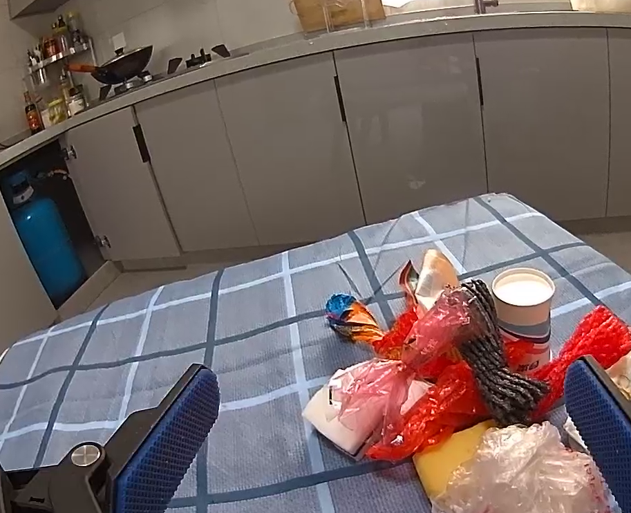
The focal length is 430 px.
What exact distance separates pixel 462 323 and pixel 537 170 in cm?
115.1

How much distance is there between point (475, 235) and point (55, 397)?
23.63 inches

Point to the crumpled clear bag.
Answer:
(524, 489)

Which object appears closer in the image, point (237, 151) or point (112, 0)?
point (237, 151)

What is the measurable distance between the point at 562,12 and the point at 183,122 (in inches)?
51.39

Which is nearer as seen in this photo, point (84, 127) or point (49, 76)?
point (84, 127)

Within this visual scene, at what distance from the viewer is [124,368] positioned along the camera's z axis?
0.48 metres

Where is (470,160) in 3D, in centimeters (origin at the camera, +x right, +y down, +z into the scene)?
(48.1, -30.5, 125.6)

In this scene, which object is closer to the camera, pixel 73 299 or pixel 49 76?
pixel 73 299

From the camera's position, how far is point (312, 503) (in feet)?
0.93

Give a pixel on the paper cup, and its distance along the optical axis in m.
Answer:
(522,305), 0.293 m

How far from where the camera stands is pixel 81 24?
1.91 meters

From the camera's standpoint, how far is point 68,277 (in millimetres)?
1742

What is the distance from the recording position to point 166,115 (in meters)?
1.46

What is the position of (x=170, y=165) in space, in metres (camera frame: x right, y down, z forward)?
(-0.569, -0.341, 1.562)

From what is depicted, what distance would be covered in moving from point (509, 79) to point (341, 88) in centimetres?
51.4

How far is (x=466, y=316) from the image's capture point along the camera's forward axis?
277mm

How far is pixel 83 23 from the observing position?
191.4cm

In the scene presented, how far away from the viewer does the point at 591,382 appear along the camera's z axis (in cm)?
8.5
